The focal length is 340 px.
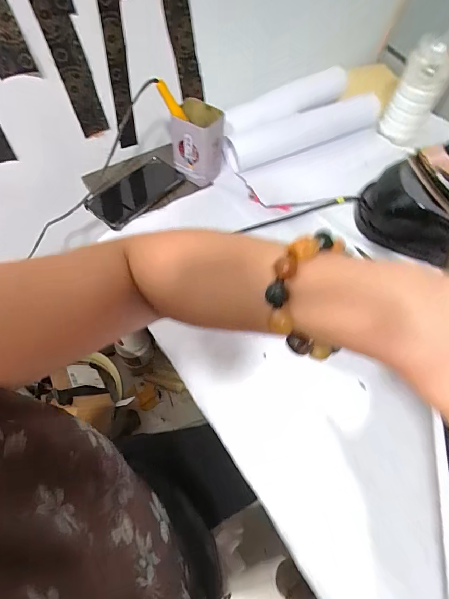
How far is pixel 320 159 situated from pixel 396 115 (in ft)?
0.54

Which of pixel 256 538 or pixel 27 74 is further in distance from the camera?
pixel 256 538

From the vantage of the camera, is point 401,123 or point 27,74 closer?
point 27,74

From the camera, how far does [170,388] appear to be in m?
1.15

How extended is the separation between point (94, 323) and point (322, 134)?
0.61m

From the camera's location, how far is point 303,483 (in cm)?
42.6

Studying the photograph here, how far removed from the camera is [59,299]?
0.25 m

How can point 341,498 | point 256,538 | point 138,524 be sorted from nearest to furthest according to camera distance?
point 138,524, point 341,498, point 256,538

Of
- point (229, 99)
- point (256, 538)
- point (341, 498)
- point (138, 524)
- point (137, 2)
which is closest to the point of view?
point (138, 524)

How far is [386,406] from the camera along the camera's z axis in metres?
0.43

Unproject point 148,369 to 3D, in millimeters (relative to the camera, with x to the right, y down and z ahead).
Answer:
(-264, 240, 1186)

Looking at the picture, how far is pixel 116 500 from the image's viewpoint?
26.1cm

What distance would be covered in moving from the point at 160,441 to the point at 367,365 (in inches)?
14.87

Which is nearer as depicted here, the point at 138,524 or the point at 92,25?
the point at 138,524

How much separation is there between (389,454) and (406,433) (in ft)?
0.11

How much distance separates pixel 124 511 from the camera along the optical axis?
266mm

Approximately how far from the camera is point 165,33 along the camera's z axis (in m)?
0.56

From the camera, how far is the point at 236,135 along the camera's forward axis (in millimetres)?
626

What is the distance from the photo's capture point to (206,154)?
569 millimetres

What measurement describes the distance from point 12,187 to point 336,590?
0.71 metres

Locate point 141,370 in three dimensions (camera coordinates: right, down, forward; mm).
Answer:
(-285, 245, 1185)

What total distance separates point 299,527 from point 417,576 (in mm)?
122

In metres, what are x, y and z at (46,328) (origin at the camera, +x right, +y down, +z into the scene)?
(-0.132, 0.021, 0.255)
